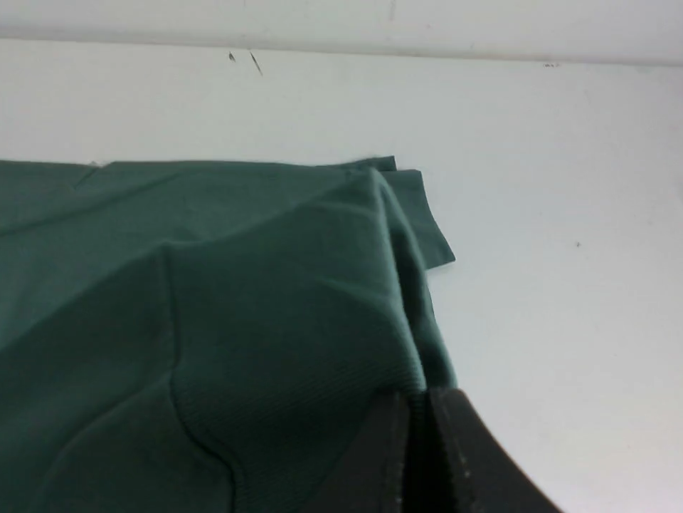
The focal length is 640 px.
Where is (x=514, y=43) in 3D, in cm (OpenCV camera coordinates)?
(14.8, -18.2, 54.6)

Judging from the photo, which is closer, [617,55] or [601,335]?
[601,335]

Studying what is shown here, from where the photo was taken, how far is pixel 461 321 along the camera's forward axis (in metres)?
0.434

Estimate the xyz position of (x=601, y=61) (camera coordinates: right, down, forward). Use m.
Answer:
(0.234, -0.176, 0.569)

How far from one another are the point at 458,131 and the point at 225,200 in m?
0.192

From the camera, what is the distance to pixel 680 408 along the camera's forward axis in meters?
0.416

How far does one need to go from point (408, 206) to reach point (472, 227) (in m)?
0.050

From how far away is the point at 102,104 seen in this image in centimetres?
49.3

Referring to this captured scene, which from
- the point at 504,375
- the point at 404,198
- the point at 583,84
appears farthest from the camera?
the point at 583,84

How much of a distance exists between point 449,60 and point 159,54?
235mm

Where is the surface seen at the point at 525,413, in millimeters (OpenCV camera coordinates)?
(118, 101, 406)

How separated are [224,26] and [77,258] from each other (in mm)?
222

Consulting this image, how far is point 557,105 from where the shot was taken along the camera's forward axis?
0.538m

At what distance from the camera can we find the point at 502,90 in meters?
0.540

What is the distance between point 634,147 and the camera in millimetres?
525

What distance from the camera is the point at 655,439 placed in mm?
404

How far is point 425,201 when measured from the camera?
477 mm

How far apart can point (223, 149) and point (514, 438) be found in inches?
11.31

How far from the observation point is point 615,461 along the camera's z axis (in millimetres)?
395

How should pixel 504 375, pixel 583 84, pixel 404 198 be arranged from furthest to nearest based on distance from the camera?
1. pixel 583 84
2. pixel 404 198
3. pixel 504 375

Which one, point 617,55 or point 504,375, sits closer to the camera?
point 504,375

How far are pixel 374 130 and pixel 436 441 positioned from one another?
43.0 cm
